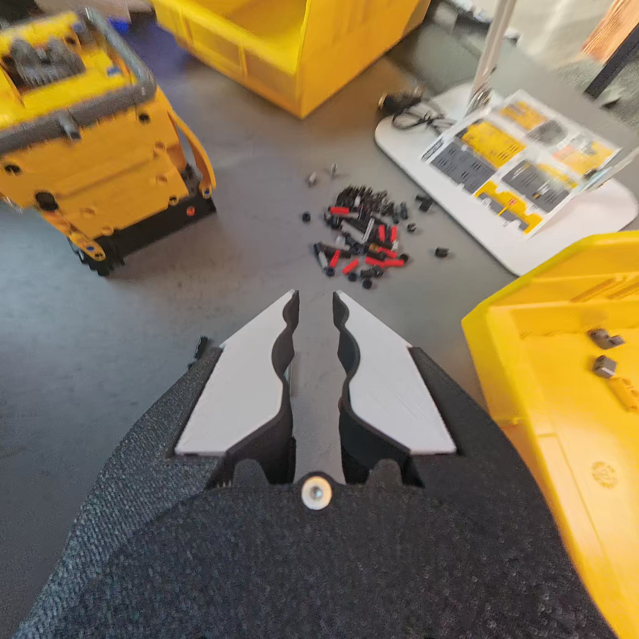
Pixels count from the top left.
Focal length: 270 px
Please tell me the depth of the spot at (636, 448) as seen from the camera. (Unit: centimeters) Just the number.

17.2

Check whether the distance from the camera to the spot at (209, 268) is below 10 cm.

No

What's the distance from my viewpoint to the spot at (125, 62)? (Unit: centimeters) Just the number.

14.2

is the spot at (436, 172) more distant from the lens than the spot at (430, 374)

Yes

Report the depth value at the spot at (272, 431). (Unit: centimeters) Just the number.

6.8

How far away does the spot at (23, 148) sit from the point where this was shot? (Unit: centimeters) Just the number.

12.4

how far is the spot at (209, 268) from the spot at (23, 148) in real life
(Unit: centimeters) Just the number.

11.1

